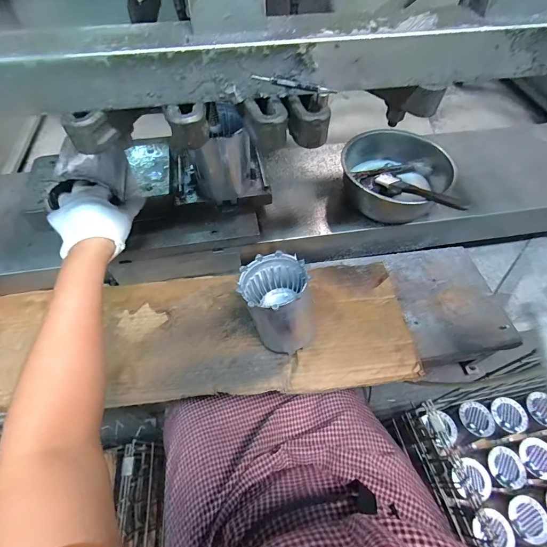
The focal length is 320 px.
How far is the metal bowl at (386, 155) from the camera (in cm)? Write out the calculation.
Endpoints: (342, 176), (457, 176)
True size ≈ 20.8 cm
Size in pixels = 457 − 342 = 115 px
Distance = focal length × true size ÷ size in pixels = 320 × 20.8 ÷ 115 = 57.9 cm
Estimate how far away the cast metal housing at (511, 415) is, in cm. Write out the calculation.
Endpoints: (492, 416), (528, 416)
True size ≈ 9.3 cm
Size in pixels = 528 − 492 = 36 px
Distance = focal length × true size ÷ size in pixels = 320 × 9.3 ÷ 36 = 82.7 cm
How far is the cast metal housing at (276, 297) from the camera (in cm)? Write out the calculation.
Endpoints: (278, 251), (278, 353)
True size ≈ 14.9 cm
Size in pixels = 353 − 251 = 102 px
Distance = focal length × true size ÷ size in pixels = 320 × 14.9 ÷ 102 = 46.7 cm
